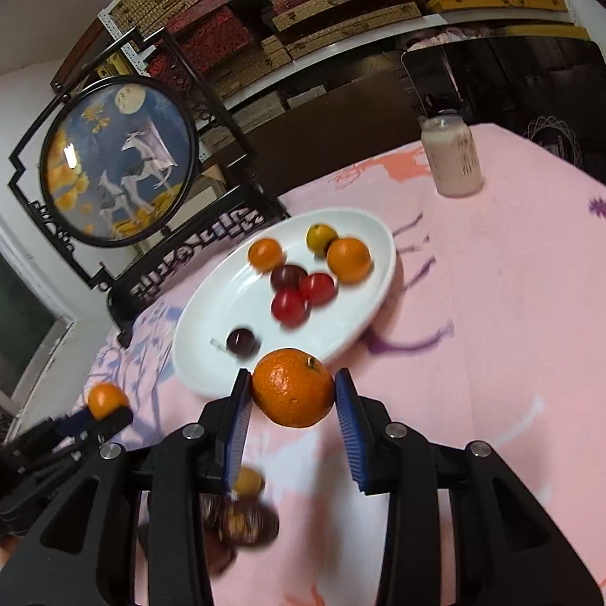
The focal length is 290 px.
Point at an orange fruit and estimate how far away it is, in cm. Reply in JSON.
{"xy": [293, 390], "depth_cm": 10.8}
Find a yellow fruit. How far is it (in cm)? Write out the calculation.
Location: (321, 234)
Opposite edges: (310, 250), (328, 225)
Size in the image = sqrt((328 - 310)^2 + (250 - 225)^2) = 31 px
Real size ≈ 3.3 cm
Distance from the camera = focal length * real size / size in the image = 290 * 3.3 / 31 = 30.9 cm
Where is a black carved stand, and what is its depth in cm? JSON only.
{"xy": [244, 209], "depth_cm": 47.3}
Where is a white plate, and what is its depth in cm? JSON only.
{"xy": [236, 295], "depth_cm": 36.2}
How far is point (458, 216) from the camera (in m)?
0.26
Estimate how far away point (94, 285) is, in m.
0.46
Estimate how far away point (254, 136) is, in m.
1.01
